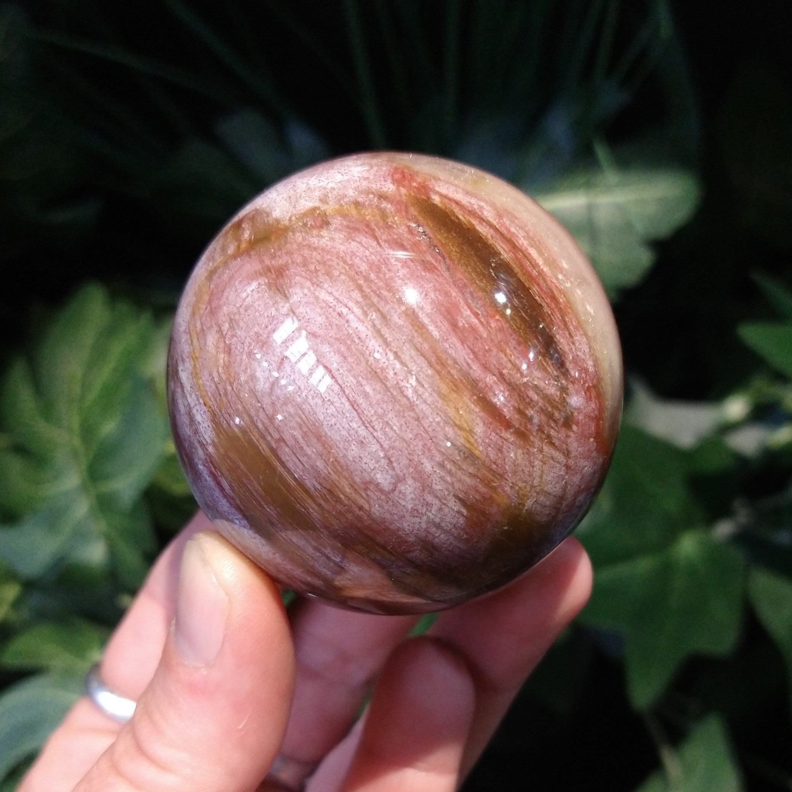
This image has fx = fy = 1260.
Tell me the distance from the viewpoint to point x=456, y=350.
About 6 in.
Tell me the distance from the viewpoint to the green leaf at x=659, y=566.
About 9 in.
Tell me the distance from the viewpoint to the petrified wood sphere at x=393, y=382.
About 6 in.
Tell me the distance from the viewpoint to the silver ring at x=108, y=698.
About 8 in.
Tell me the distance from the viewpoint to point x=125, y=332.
About 9 in.
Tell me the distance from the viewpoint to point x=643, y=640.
About 9 in.
